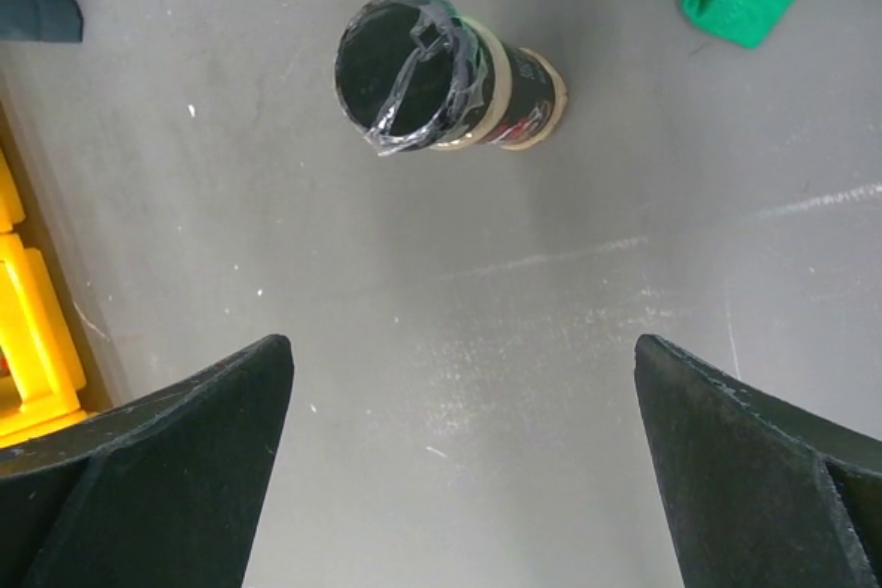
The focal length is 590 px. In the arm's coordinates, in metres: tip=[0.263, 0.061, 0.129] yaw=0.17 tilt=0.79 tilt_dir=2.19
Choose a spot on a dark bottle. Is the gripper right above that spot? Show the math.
Dark bottle: pixel (435, 72)
Where the gripper would land: (575, 271)
Error right in the picture ≈ -0.011 m
Error up in the picture ≈ 0.069 m
Picture right, in the arm's axes = (cos(yaw), sin(yaw)) = (cos(0.17), sin(0.17)) = (0.986, 0.169)
Picture up, in the arm's axes = (-sin(yaw), cos(yaw)) = (-0.169, 0.986)
Move = error right · picture right + error up · picture up = -0.011 · (0.986, 0.169) + 0.069 · (-0.169, 0.986) = (-0.023, 0.066) m
New position = tip + move = (0.263, 0.061) + (-0.023, 0.066) = (0.240, 0.127) m
Length of the move = √((-0.023)² + 0.066²) = 0.070 m
Lined up (within 0.02 m)? 0.070 ≥ 0.02, so no
